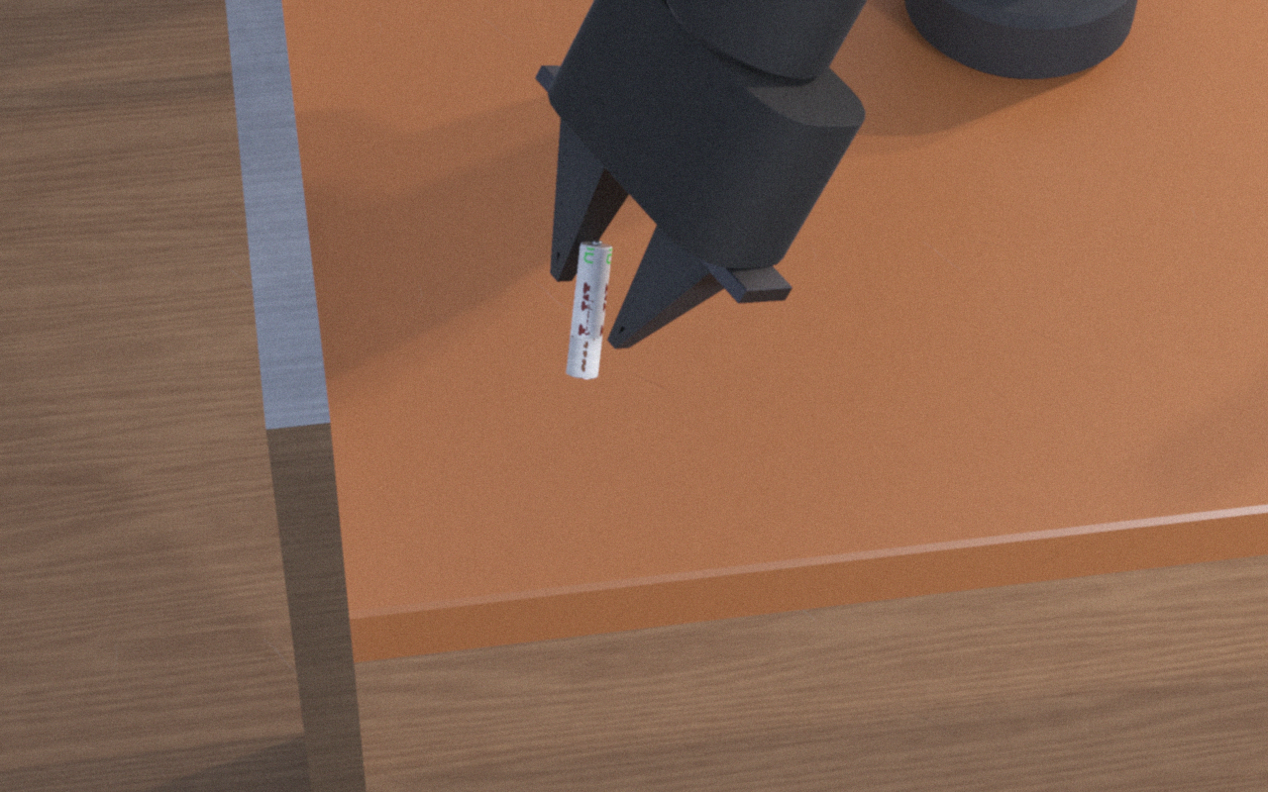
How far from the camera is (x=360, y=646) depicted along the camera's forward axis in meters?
0.94

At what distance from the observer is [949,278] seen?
1040 mm

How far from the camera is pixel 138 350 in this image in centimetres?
211.5

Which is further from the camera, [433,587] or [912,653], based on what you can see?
[912,653]

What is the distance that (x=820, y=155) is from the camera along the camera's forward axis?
2.649 ft

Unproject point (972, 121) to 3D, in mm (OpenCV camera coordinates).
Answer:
(139, -113, 1099)

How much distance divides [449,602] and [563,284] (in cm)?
15.7

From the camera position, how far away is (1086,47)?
1105mm

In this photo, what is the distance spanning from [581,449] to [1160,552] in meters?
0.21

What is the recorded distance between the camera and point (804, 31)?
2.608 feet

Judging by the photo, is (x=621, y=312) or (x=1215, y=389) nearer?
(x=621, y=312)

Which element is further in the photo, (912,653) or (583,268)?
(912,653)

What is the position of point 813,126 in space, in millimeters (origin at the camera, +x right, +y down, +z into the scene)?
(53, -80, 795)

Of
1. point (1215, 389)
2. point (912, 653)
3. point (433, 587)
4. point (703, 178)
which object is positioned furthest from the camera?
point (912, 653)

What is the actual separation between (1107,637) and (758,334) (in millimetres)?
1000

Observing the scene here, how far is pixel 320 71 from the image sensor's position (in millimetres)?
1110

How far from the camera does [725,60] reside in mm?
802

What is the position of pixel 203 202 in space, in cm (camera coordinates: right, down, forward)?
(-35.7, -16.1, 222.5)

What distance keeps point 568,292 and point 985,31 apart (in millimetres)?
212

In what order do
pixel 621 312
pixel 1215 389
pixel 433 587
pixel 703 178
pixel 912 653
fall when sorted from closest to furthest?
1. pixel 703 178
2. pixel 621 312
3. pixel 433 587
4. pixel 1215 389
5. pixel 912 653

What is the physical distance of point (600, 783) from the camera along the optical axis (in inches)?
73.26

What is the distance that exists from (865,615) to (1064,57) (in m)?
0.91
